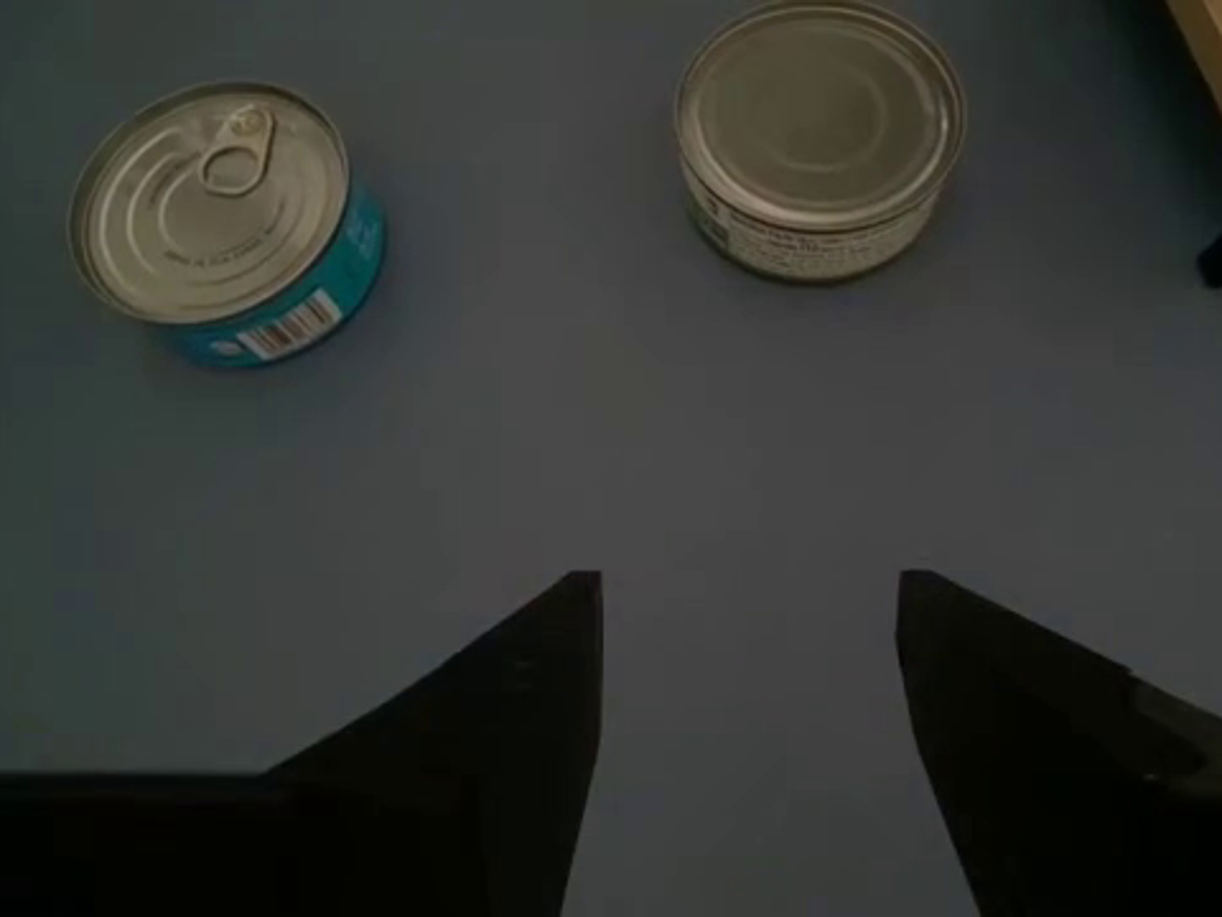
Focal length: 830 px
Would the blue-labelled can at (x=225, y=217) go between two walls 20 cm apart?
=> yep
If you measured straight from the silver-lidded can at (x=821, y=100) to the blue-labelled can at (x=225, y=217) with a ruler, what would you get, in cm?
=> 18.3 cm
